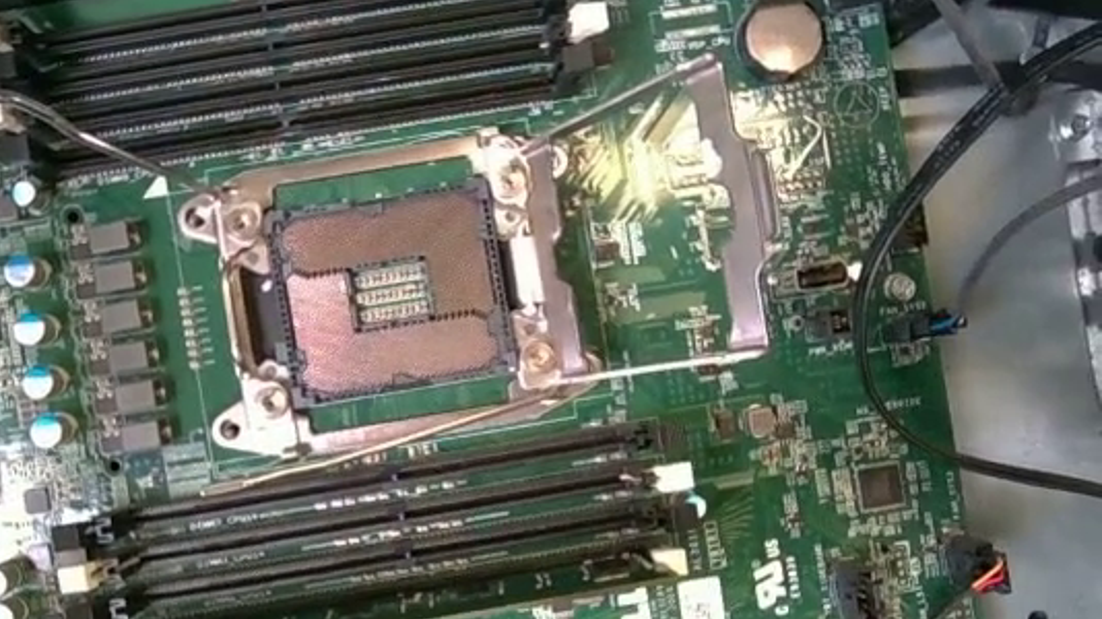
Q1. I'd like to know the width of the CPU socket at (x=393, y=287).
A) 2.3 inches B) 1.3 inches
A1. A)

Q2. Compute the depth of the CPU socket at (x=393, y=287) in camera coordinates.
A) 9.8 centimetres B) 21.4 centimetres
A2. B)

